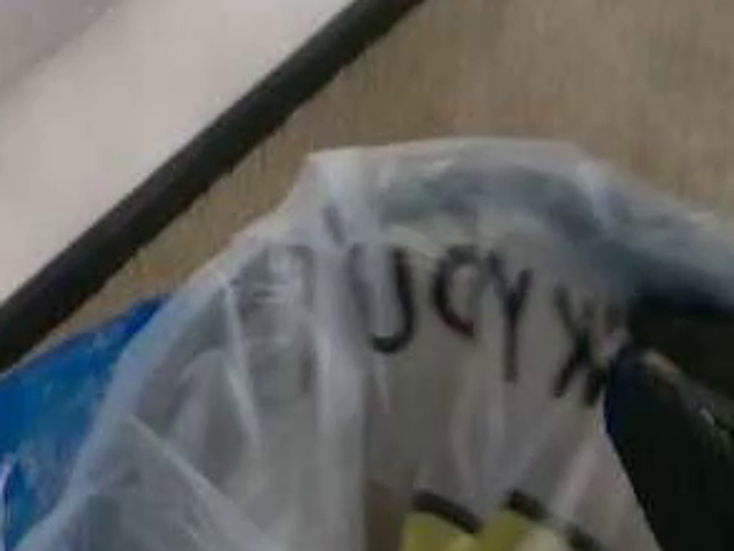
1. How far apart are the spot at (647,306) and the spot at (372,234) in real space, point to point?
8.1 cm
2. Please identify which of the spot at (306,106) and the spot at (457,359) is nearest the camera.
the spot at (457,359)
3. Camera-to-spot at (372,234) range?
21.8 cm
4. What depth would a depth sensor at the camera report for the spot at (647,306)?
24.2 cm
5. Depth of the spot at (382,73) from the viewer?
71.4 cm
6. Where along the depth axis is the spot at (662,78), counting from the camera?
76.5 cm
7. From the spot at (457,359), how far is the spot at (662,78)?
60.0 cm
